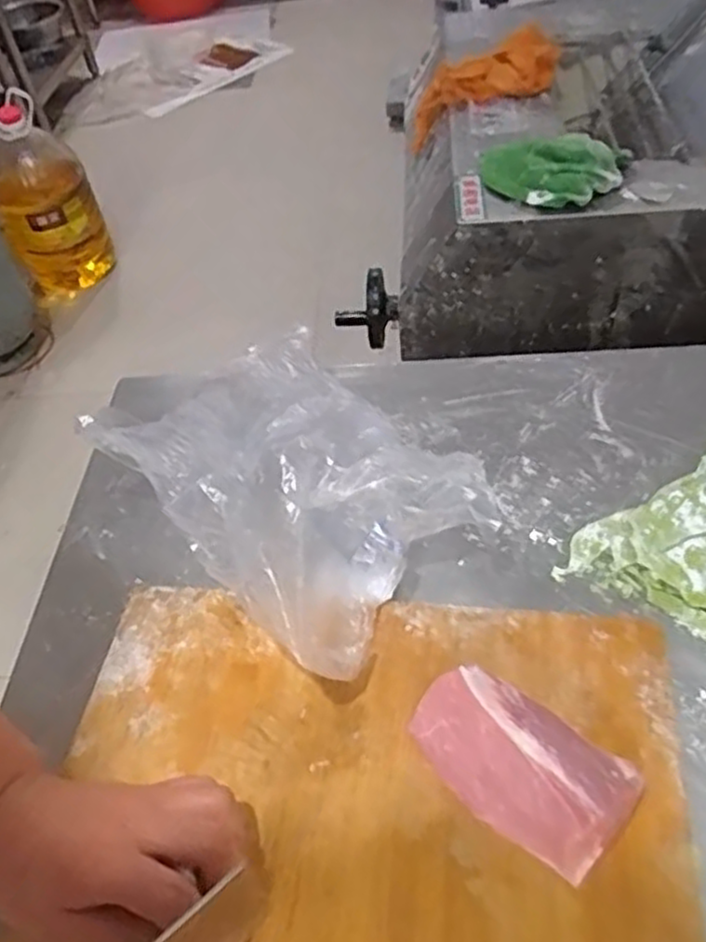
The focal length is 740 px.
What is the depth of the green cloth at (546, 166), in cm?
76.4
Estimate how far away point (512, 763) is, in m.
0.392
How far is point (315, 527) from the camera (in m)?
0.479
